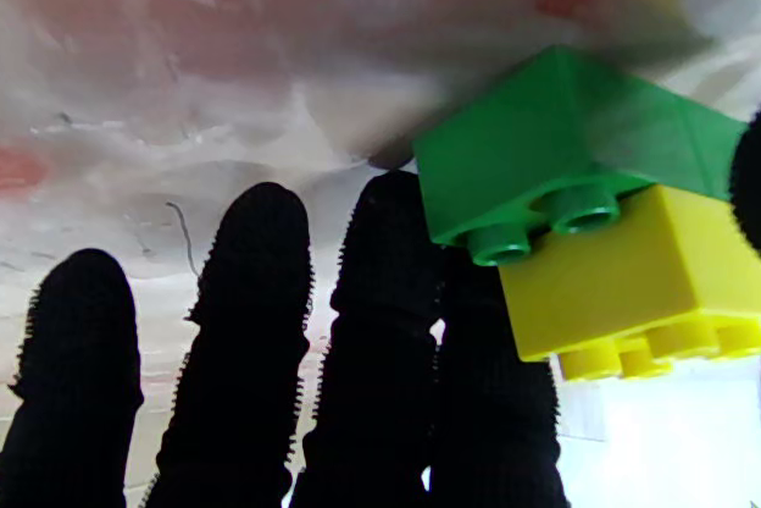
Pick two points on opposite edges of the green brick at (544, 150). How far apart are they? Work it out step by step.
Real size ~ 4.6 cm
Opposite edges: (422, 186), (702, 105)
Size in the image = sqrt((702 - 422)**2 + (186 - 105)**2) = 291 px
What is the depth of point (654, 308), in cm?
9.3
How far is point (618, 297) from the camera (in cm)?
9.7
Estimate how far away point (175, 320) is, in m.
0.226
